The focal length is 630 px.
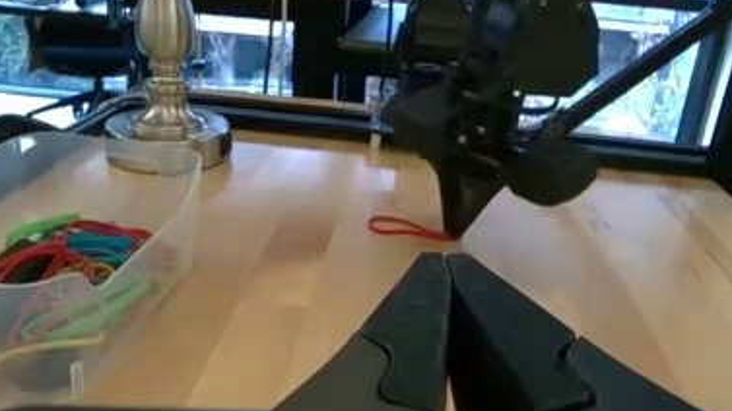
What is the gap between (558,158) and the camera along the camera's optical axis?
0.476 m

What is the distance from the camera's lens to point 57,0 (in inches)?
91.74

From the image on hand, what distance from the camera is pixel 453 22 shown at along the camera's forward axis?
67.9 cm

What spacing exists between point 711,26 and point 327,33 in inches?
30.52

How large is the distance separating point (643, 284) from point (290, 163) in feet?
1.200

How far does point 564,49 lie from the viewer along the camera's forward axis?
392mm

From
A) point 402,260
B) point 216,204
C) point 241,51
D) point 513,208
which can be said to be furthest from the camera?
point 241,51

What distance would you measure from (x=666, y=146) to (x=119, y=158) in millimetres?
640

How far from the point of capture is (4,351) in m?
0.310

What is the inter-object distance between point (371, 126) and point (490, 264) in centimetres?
31.0

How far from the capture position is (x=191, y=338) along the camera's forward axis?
38.9 centimetres

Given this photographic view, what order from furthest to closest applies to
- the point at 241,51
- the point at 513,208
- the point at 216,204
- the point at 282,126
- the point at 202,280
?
the point at 241,51, the point at 282,126, the point at 513,208, the point at 216,204, the point at 202,280

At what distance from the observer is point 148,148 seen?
24.26 inches

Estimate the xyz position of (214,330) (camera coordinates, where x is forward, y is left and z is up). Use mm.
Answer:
(397, 95, -78)

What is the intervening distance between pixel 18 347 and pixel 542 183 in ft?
1.127

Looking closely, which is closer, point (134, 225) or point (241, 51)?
point (134, 225)

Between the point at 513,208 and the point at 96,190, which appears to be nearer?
the point at 96,190

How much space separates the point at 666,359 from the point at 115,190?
0.468 m

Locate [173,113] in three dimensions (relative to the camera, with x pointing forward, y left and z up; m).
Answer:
(0.644, 0.198, 0.095)

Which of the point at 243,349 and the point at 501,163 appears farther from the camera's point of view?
the point at 501,163

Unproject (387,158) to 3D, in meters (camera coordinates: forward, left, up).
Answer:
(0.721, -0.024, 0.055)

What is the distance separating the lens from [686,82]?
0.812 meters

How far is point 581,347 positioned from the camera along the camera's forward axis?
0.072 metres
